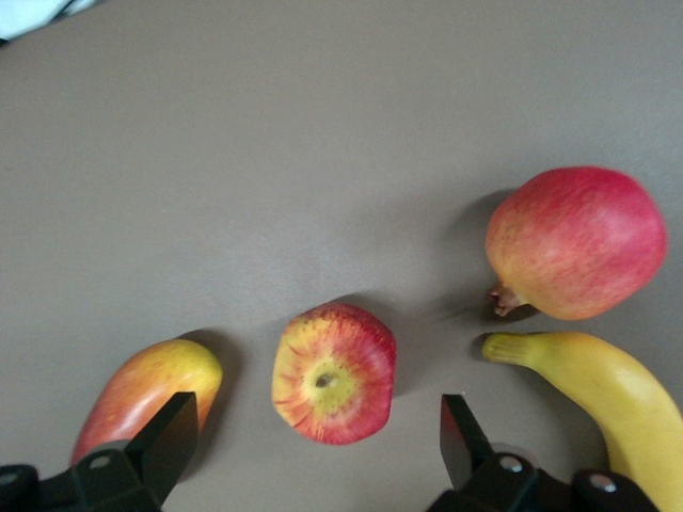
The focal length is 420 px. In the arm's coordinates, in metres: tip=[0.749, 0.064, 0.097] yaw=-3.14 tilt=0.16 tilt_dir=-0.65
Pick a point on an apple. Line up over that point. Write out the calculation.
Apple: pixel (333, 371)
Spot straight below the gripper: (334, 388)
Offset right in the image ≈ 0.000 m
Offset up in the image ≈ 0.009 m
Image right, in the arm's axes = (cos(yaw), sin(yaw)) = (cos(-3.14), sin(-3.14)) = (-1.000, -0.002)
Image up, in the arm's axes = (-sin(yaw), cos(yaw)) = (0.002, -1.000)
Move = offset right × image right + offset up × image up = 0.000 × (-1.000, -0.002) + 0.009 × (0.002, -1.000) = (0.000, -0.009) m
Goal = tip + move = (0.749, 0.064) + (0.000, -0.009) = (0.749, 0.055) m
Distance to move = √(0.000² + (-0.009)²) = 0.009 m
Lined up already (within 0.02 m)? 0.009 < 0.02, so yes
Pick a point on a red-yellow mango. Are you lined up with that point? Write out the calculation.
Red-yellow mango: pixel (144, 396)
Spot straight below the gripper: (334, 388)
Offset right in the image ≈ -0.109 m
Offset up in the image ≈ -0.011 m
Image right, in the arm's axes = (cos(yaw), sin(yaw)) = (cos(-3.14), sin(-3.14)) = (-1.000, -0.002)
Image up, in the arm's axes = (-sin(yaw), cos(yaw)) = (0.002, -1.000)
Move = offset right × image right + offset up × image up = -0.109 × (-1.000, -0.002) + (-0.011) × (0.002, -1.000) = (0.109, 0.011) m
Goal = tip + move = (0.749, 0.064) + (0.109, 0.011) = (0.858, 0.075) m
Distance to move = √(0.109² + 0.011²) = 0.110 m
Lined up (within 0.02 m)? 0.110 ≥ 0.02, so no
